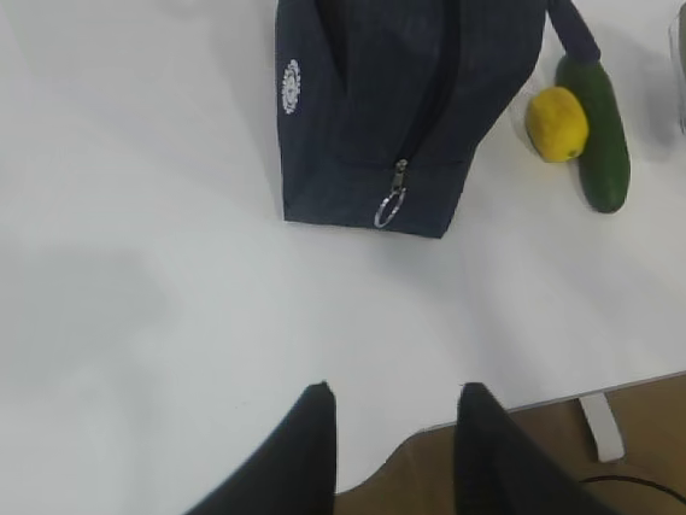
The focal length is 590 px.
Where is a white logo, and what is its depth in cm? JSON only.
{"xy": [291, 85], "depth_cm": 43.2}
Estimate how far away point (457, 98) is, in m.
0.333
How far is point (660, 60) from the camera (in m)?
0.634
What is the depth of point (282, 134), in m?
0.448
